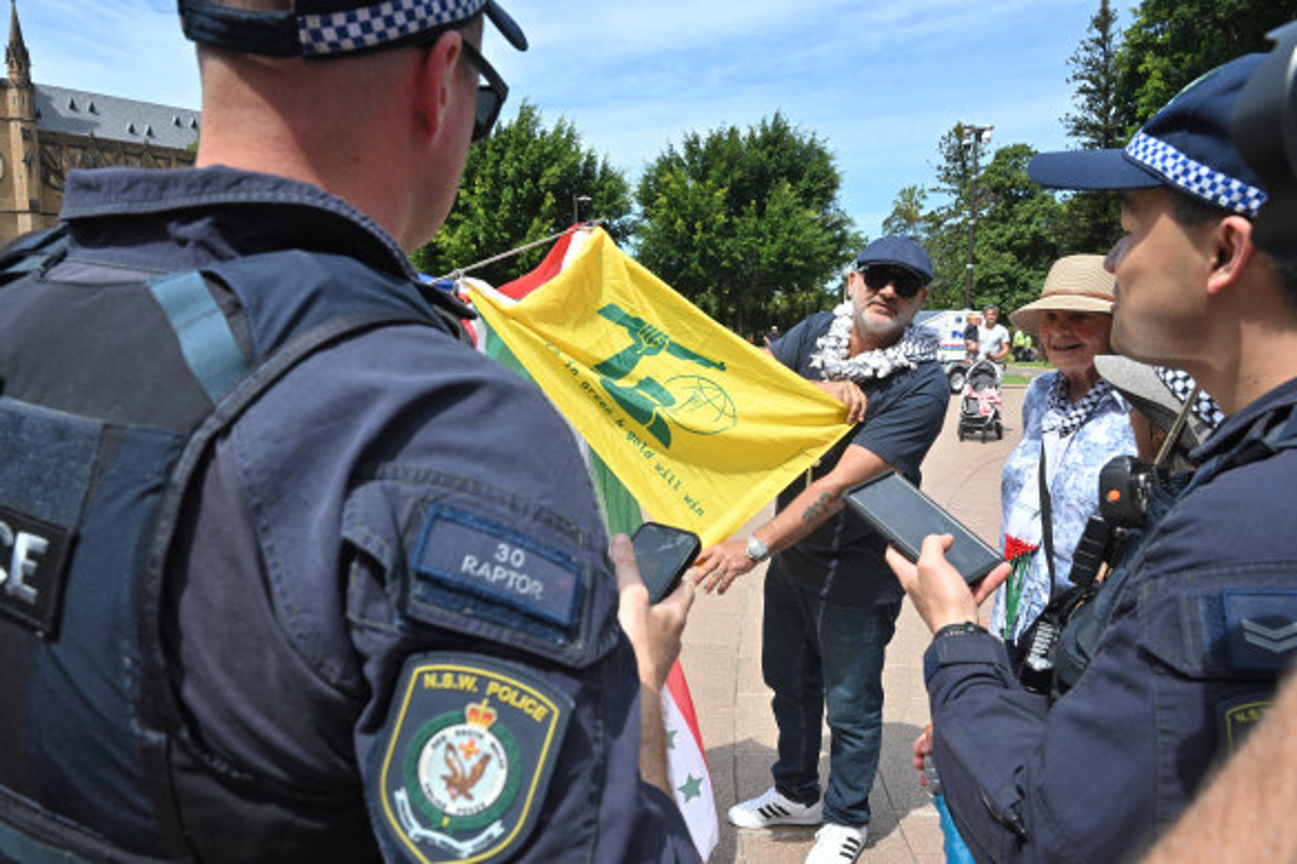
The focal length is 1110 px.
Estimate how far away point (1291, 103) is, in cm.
86.2
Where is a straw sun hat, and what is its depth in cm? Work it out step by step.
Position in the image: (1069, 292)
Edge pixels: (1011, 320), (1107, 272)
Size in the image = √((1107 - 1011)² + (320 - 272)²) = 107 px
Actual size ≈ 27.4 cm
Depth = focal length × actual size / size in the image = 1110 × 27.4 / 107 = 284.2 cm
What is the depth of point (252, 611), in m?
0.96
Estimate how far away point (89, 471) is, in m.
1.00
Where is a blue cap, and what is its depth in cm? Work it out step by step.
Position in the image: (1173, 149)
Edge pixels: (1031, 178), (1229, 134)
Size in the image = √((1229 - 1031)² + (178 - 134)²) = 203 px
Actual size ≈ 26.0 cm
Depth = focal length × actual size / size in the image = 1110 × 26.0 / 203 = 142.2 cm
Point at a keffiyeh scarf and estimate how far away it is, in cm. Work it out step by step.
Position in the image: (867, 360)
Edge pixels: (816, 352), (936, 352)
Size in the image = 936 - 816 = 120 px
Actual size ≈ 31.8 cm
Depth = focal length × actual size / size in the image = 1110 × 31.8 / 120 = 294.1 cm
